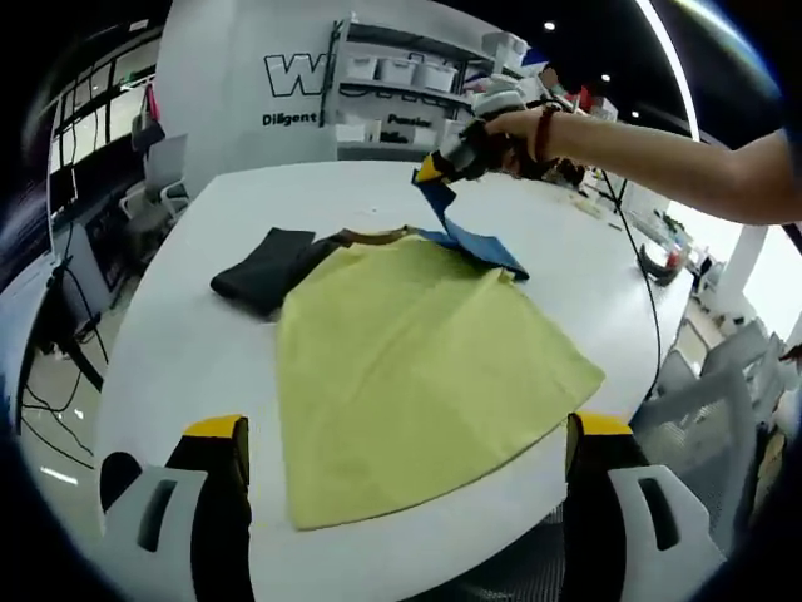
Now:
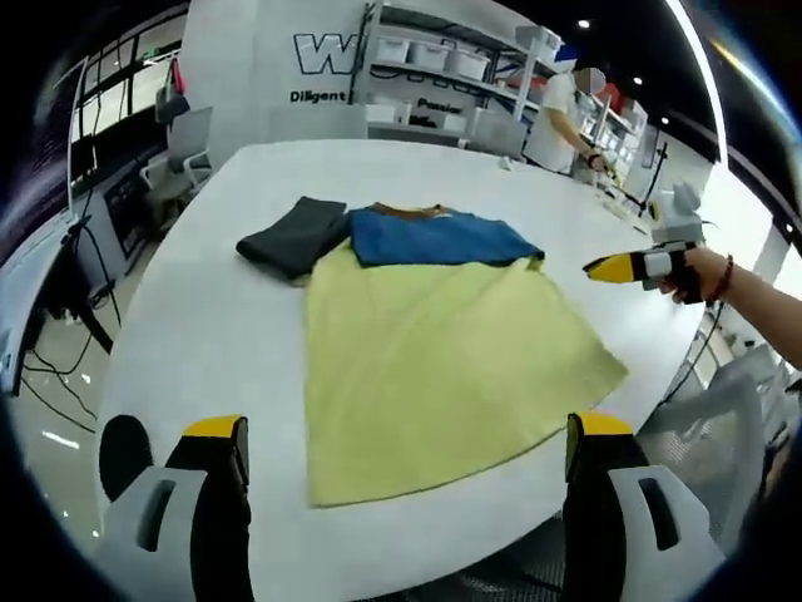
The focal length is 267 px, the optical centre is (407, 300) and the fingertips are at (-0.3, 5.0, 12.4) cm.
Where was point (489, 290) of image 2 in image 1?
[460, 307]
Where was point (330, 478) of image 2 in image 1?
[310, 502]
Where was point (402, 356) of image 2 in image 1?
[376, 379]
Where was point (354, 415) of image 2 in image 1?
[330, 439]
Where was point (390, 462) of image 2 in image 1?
[367, 484]
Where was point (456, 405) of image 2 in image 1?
[430, 425]
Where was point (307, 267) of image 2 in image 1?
[278, 301]
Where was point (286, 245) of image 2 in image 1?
[257, 279]
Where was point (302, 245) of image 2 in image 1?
[273, 278]
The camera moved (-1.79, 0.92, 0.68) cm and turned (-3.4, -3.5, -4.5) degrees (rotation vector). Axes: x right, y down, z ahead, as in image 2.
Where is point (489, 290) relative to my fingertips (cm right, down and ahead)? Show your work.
Same point in image 1: (460, 307)
Lens distortion: too large to triangulate
Estimated depth ≈ 32.5 cm
Right of the camera ≈ 10.4 cm
Down from the camera ≈ -1.3 cm
From the fingertips = (right, down, depth) - fingertips = (10.4, -1.3, 32.5) - (-0.3, 5.0, 12.4) = (10.7, -6.3, 20.1) cm
Between the fingers? no
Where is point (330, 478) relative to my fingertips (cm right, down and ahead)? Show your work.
Same point in image 1: (310, 502)
Lens distortion: too large to triangulate
Estimated depth ≈ 14.8 cm
Right of the camera ≈ -5.2 cm
Down from the camera ≈ 12.2 cm
From the fingertips = (right, down, depth) - fingertips = (-5.2, 12.2, 14.8) - (-0.3, 5.0, 12.4) = (-4.9, 7.2, 2.4) cm
Between the fingers? no
